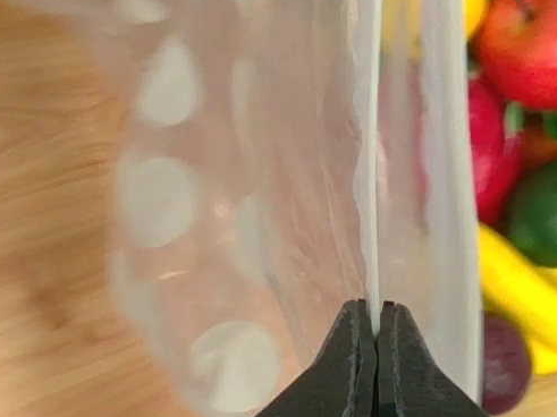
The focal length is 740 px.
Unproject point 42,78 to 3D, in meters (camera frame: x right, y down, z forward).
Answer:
(-0.133, -0.074, 0.447)

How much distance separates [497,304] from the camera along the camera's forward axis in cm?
42.5

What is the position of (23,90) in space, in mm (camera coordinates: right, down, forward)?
(-142, -67, 443)

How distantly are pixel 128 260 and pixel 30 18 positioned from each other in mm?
149

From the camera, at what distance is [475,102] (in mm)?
430

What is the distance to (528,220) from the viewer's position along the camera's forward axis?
1.383 ft

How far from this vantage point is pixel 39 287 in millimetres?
438

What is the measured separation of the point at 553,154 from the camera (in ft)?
1.503

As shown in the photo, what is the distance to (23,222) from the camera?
0.438m

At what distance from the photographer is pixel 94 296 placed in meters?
0.446

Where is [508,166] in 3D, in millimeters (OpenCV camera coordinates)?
(141, -26, 437)

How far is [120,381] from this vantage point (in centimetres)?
44.7

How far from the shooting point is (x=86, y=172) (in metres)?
0.450
